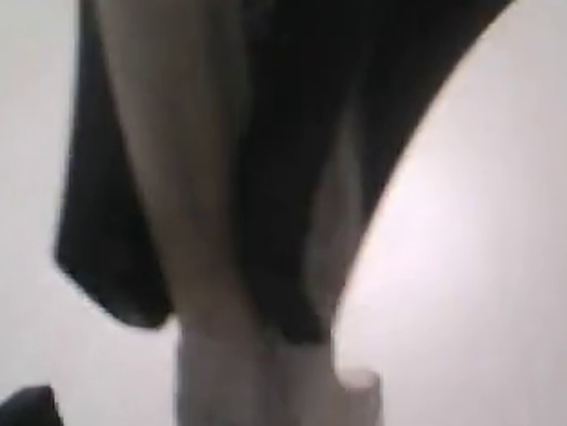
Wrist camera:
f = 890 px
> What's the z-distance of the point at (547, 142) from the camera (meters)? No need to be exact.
0.48 meters.
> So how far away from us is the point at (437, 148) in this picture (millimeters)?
469 millimeters.
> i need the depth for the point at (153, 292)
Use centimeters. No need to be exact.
10 centimeters.
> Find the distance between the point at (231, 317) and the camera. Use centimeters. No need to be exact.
10 centimeters.
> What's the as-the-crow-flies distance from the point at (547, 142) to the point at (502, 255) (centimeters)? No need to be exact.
10 centimeters.
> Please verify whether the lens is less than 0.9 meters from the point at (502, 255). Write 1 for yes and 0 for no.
1
